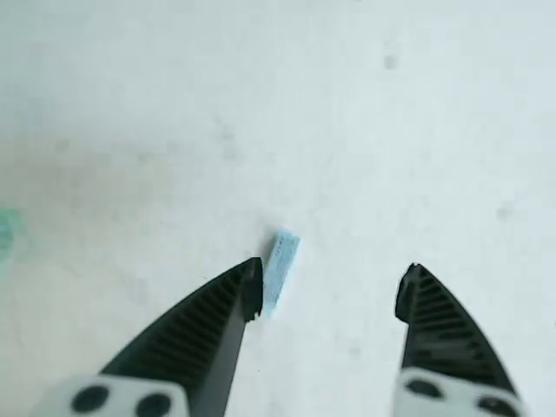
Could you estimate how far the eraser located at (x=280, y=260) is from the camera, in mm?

I'd say 280 mm.

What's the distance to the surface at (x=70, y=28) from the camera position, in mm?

It's roughly 293 mm from the lens.

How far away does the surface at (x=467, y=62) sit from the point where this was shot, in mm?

It's 335 mm away.

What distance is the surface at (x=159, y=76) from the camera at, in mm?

Somewhere near 298 mm.

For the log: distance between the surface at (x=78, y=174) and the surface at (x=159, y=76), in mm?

My estimate is 93 mm.

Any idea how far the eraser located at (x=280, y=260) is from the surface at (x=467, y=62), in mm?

Roughly 234 mm in a straight line.

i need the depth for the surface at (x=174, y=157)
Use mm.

291 mm or so.

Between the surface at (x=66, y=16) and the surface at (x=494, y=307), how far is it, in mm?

~394 mm

